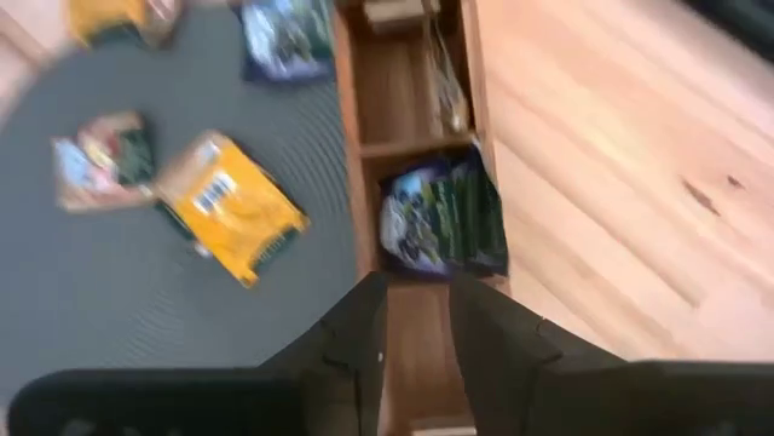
Question: After rotating the picture half a turn, is the paler packet at (449, 91) on the right or left of the yellow packet at (230, 206)?
Answer: left

Question: Would the yellow packet at (230, 206) be cut away before the middle if you cropped the photo bit by bit from its left side?
Answer: yes

Question: If fog creeps into the image from the bottom edge, which of the paler packet at (449, 91) or the dark blue-green packet at (443, 222) is swallowed first?
Answer: the dark blue-green packet

